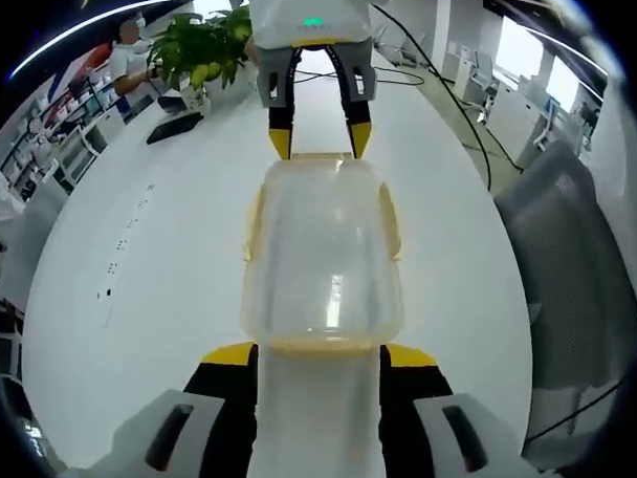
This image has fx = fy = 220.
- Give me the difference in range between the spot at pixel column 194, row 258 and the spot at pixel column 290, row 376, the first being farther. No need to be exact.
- 7 centimeters
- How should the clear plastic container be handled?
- Hold it gently by its sides so the thin plastic doesn't bend or slip.
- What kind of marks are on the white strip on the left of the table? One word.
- Dots
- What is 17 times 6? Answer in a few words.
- One hundred and two
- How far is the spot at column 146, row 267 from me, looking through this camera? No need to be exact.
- 23 centimeters
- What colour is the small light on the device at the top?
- The small light is green.
